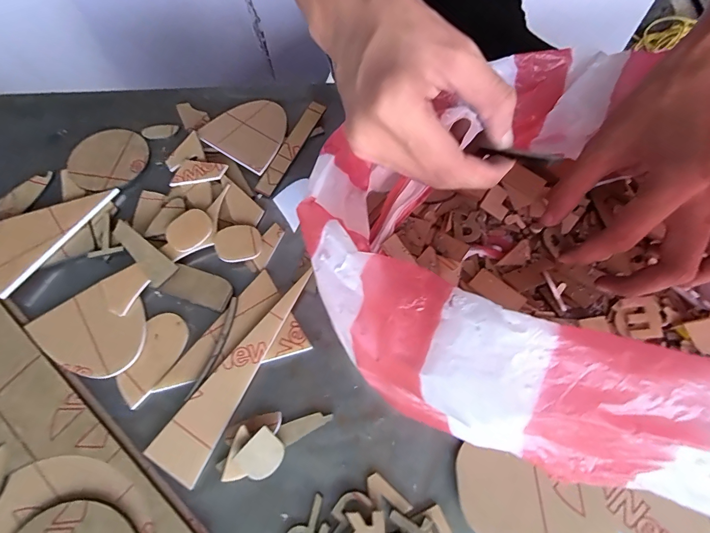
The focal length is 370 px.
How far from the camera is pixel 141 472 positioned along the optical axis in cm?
25.4

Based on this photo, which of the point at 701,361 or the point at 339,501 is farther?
the point at 339,501

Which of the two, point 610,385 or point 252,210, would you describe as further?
point 252,210

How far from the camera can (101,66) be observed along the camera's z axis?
1729mm

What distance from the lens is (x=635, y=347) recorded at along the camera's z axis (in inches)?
4.85

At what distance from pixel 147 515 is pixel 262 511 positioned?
74 millimetres

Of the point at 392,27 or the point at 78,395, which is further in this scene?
the point at 78,395

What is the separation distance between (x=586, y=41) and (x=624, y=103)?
1.204m

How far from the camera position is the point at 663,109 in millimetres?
214

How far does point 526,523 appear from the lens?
230 millimetres

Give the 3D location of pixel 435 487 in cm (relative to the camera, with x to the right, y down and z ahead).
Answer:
(5.3, 14.7, 24.8)

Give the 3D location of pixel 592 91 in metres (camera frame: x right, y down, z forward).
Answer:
(0.171, -0.126, 0.269)

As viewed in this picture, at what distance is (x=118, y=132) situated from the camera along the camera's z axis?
1.190 feet

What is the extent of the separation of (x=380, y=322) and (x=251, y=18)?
1.190 meters

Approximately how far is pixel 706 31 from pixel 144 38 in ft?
4.307

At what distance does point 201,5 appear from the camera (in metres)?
1.070

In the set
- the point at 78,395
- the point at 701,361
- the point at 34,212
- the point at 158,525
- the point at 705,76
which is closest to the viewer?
the point at 701,361

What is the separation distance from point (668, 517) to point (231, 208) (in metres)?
0.375

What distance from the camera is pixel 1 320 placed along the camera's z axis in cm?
29.0

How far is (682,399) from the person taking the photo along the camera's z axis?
0.118 m

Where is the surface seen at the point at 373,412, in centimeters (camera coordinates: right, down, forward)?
(1.3, 10.5, 26.9)

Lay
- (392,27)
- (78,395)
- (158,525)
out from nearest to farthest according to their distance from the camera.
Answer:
(392,27) < (158,525) < (78,395)

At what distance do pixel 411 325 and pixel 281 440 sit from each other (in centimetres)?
14.9
